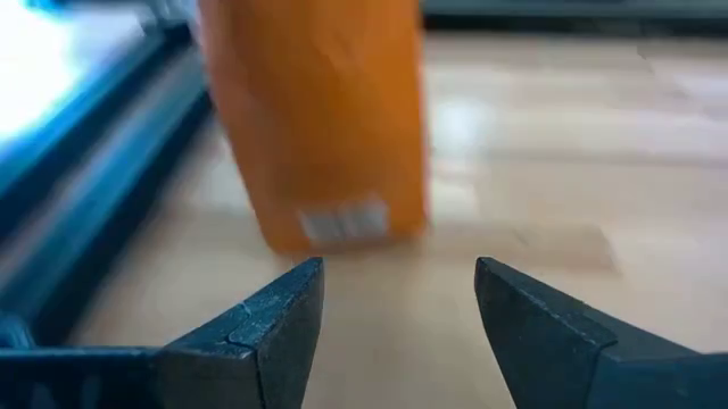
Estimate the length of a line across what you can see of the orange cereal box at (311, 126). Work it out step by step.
Real size: about 6.2 cm
Edge pixels: (225, 130), (425, 121)
Size in the image = sqrt((425 - 225)^2 + (130 - 121)^2) = 200 px
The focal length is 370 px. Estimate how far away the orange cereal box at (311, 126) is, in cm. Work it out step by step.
Distance from the camera = focal length * real size / size in the image = 370 * 6.2 / 200 = 11.5 cm
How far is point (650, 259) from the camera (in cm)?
15.0
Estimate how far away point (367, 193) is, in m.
0.13
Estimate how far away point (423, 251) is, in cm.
15.5
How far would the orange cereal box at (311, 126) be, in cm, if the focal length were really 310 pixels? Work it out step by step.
Distance from the camera = focal length * real size / size in the image = 310 * 6.2 / 200 = 9.6 cm
